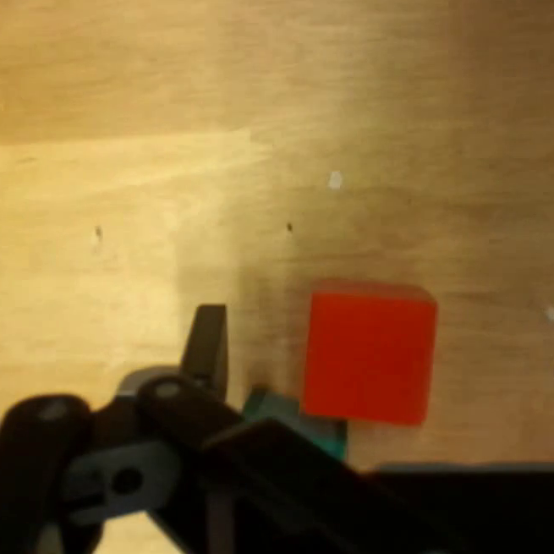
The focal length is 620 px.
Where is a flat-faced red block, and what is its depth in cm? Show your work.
Position in the image: (370, 318)
Opposite edges: (308, 346), (432, 357)
Apparent size = sqrt((432 - 308)^2 + (357 - 346)^2) = 124 px
Actual size ≈ 3.6 cm
Distance = focal length * actual size / apparent size = 620 * 3.6 / 124 = 18.0 cm
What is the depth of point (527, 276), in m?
0.199
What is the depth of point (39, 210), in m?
0.215
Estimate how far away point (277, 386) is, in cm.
21.3
